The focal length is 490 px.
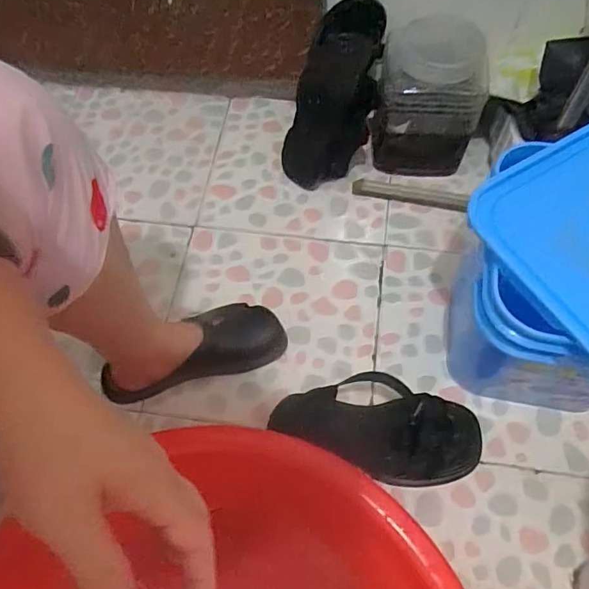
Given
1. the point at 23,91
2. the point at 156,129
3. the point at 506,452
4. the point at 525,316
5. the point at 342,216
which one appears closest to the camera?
the point at 23,91

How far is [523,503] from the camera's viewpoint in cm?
59.6

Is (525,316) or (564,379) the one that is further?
(564,379)

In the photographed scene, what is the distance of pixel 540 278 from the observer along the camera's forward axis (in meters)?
0.47

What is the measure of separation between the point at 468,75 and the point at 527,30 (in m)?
0.17

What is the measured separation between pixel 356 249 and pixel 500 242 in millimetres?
310

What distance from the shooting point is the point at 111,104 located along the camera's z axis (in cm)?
102.0

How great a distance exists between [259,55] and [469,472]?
797 mm

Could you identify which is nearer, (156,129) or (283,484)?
(283,484)

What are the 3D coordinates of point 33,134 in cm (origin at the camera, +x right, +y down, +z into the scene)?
(-17.6, -10.8, 33.0)

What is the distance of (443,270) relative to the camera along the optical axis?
2.450ft

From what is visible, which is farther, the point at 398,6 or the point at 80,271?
the point at 398,6

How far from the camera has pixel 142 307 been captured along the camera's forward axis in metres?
0.57

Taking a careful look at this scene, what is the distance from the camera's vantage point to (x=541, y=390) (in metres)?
0.59

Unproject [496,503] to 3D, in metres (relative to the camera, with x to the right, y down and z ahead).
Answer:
(0.243, 0.251, 0.596)

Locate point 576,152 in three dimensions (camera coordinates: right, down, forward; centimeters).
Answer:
(29.3, -14.8, 52.1)

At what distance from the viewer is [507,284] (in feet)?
1.55

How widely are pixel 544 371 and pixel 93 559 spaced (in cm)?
47.5

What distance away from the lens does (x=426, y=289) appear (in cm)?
74.0

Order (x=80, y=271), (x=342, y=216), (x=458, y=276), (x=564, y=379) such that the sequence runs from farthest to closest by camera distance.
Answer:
(x=342, y=216), (x=458, y=276), (x=564, y=379), (x=80, y=271)

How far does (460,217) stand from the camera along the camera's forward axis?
0.79 m

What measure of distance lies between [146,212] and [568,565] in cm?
77.5

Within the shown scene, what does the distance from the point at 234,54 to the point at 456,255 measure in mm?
566
